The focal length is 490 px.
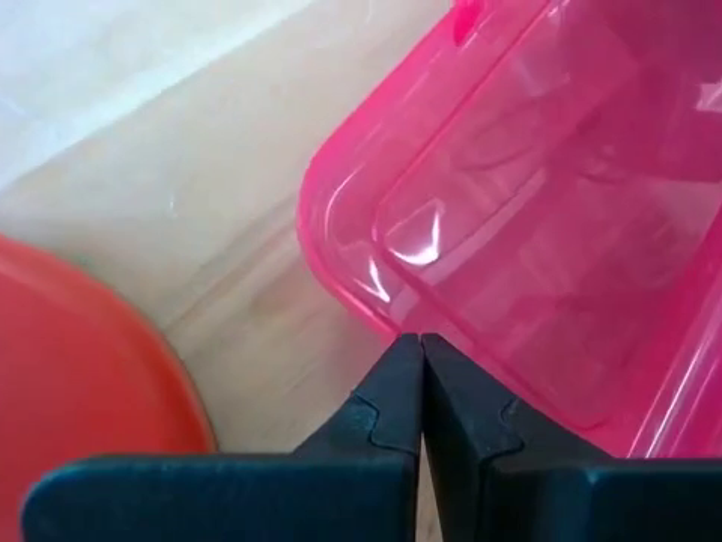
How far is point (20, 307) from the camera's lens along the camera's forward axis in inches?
4.37

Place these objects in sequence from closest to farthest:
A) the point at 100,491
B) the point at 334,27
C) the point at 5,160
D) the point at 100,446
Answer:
the point at 100,491, the point at 100,446, the point at 5,160, the point at 334,27

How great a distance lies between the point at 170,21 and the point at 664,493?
0.173m

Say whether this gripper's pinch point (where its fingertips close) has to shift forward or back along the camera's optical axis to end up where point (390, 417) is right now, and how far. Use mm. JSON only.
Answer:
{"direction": "back", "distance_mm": 42}

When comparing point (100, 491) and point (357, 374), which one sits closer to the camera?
point (100, 491)

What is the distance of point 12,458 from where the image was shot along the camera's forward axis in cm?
10.6

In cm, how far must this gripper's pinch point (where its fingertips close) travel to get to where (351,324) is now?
4.9

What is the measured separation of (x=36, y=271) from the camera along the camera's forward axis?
4.48 inches

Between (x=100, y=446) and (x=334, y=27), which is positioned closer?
(x=100, y=446)

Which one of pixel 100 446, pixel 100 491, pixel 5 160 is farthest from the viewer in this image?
pixel 5 160

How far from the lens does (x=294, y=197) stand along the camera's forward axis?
15.6 cm

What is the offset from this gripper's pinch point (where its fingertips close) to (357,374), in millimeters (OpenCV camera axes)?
(-16, 12, 44)

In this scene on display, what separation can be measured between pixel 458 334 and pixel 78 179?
0.408ft

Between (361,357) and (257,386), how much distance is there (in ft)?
0.107

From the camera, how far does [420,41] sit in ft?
0.578

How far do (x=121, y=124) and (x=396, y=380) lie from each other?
118mm

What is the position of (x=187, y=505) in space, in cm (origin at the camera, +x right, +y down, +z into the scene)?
(-1.2, 1.7, 3.5)

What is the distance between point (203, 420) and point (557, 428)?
92 mm

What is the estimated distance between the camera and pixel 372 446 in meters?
0.060

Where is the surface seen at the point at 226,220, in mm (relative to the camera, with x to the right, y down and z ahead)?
(-41, -15, 149)

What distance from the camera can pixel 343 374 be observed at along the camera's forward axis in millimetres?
152

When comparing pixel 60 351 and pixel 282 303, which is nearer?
pixel 60 351

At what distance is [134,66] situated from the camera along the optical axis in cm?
14.9

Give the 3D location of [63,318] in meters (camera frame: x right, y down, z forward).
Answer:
(-0.068, 0.011, 0.113)

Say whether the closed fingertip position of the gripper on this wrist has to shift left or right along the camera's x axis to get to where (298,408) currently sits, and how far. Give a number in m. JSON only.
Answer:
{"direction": "left", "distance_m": 0.033}

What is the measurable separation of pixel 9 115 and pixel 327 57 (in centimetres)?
9.5

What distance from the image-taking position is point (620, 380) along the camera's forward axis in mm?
177
